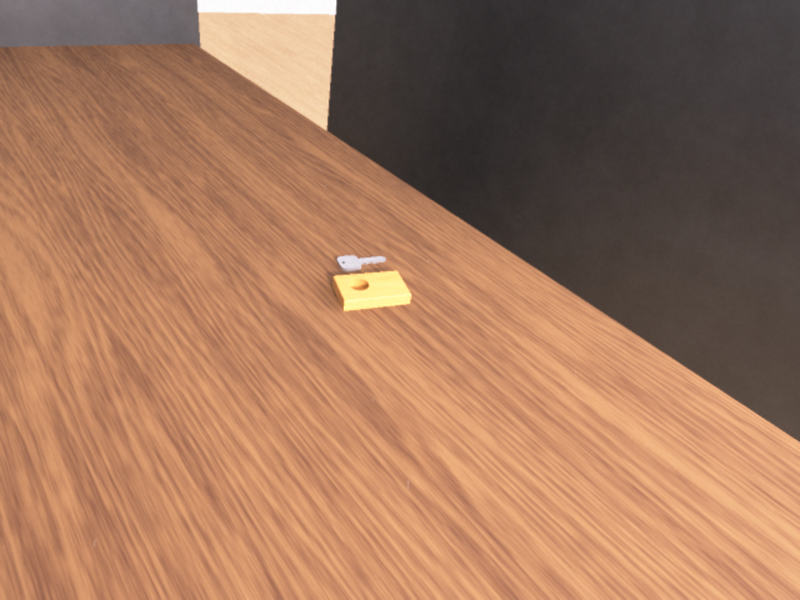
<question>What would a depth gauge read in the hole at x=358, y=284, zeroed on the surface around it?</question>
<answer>0.3 inches</answer>
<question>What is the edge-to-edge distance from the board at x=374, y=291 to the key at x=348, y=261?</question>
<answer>0.8 inches</answer>
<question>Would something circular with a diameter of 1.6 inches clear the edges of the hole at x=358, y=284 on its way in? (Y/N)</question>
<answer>N</answer>
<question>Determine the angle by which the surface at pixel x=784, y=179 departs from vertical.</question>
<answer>0 deg</answer>
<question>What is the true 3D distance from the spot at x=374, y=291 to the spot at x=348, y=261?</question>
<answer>2.3 inches</answer>
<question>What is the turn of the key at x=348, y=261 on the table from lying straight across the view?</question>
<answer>24 deg</answer>
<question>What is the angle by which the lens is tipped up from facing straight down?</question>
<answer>53 deg</answer>
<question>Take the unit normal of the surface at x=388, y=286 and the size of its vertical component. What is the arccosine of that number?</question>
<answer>0 deg</answer>
